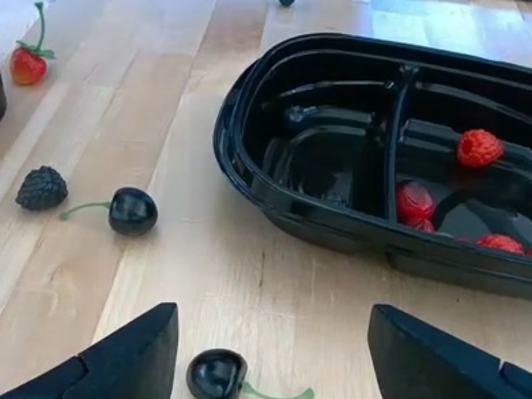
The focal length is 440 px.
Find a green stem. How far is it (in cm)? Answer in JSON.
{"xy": [306, 396], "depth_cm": 19.5}
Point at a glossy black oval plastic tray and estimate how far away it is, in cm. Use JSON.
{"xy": [348, 110], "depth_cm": 29.6}
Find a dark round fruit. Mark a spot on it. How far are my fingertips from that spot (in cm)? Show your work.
Where the fingertips would meet: at (277, 324), depth ~ 11.0 cm
Dark round fruit: at (131, 207), depth ~ 22.9 cm
Ahead = object depth - fingertip depth = 22.9 - 11.0 = 11.9 cm
Right of the fingertips ~ -6.5 cm
Down from the fingertips ~ -4.0 cm
Total distance = sqrt(ahead**2 + right**2 + down**2) = sqrt(11.9**2 + (-6.5)**2 + (-4.0)**2) = 14.1 cm
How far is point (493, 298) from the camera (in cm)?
22.9
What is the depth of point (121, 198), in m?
0.230
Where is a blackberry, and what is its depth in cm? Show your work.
Pixel: (44, 192)
Edges: (25, 208), (59, 173)
Apparent size = sqrt((59 - 25)**2 + (208 - 173)**2) = 49 px
True size ~ 2.6 cm
Distance = focal length * true size / apparent size = 440 * 2.6 / 49 = 23.3 cm
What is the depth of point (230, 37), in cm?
36.2
